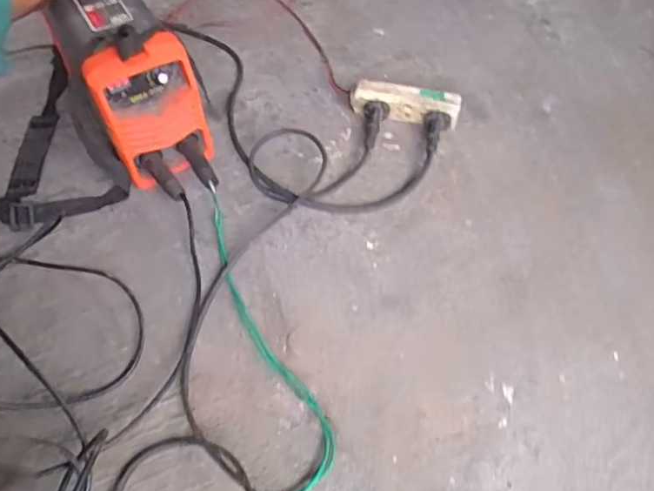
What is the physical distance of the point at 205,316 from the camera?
595mm

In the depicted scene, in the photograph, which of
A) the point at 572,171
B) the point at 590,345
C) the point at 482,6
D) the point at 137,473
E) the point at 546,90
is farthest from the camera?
the point at 482,6

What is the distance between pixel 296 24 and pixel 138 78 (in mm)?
333

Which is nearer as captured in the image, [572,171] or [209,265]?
[209,265]

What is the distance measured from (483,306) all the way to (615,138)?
0.32 metres

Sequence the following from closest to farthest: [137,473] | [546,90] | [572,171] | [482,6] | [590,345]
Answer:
[137,473]
[590,345]
[572,171]
[546,90]
[482,6]

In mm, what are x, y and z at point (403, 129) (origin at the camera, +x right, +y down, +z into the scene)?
(98, -150, 747)

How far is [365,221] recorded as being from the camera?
66.6 cm

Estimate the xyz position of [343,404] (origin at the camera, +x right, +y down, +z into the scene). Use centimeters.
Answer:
(1.6, 14.6, 55.0)

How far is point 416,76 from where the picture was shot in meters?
0.81

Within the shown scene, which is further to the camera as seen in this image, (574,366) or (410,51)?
(410,51)

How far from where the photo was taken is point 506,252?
641 millimetres

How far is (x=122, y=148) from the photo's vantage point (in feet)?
2.10

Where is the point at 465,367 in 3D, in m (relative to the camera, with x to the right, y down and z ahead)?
(0.133, 0.116, 0.564)

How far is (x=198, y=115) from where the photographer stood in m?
0.66

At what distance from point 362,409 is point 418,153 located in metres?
0.33

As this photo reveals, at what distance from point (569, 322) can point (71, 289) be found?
0.51 meters

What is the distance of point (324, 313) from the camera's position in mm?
601

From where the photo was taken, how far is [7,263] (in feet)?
2.00

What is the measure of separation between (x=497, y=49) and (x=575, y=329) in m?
0.45

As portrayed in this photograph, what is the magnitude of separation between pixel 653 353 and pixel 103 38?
2.039ft

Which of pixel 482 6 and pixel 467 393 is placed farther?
pixel 482 6

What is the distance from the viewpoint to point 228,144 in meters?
0.73
